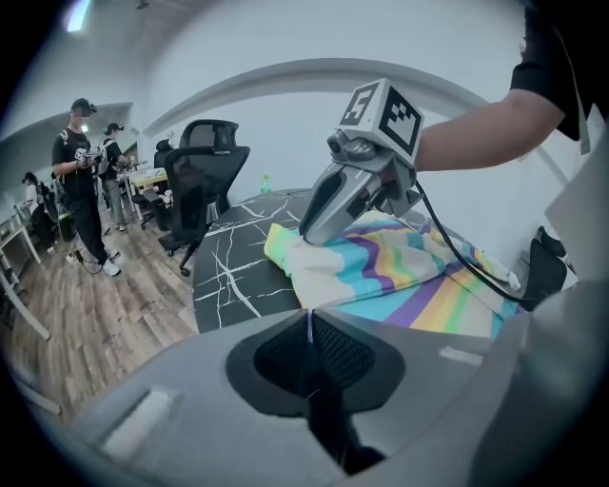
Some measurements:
From the camera's viewpoint, the closer of point [383, 167] and point [174, 275] is point [383, 167].
From the camera's viewpoint, the closer of point [219, 125] and point [254, 124] is point [219, 125].
From the camera's viewpoint, the closer of point [355, 155] and point [231, 247] is point [355, 155].
The distance from point [231, 247] to point [254, 124] is 125.2 centimetres.
The image puts point [285, 303] at a depth of 13.9 centimetres.
The distance separating point [285, 303] and point [355, 155] is roughly 17.3 centimetres.
Point [219, 125] and point [174, 275] sit about 114.9 centimetres from each other.
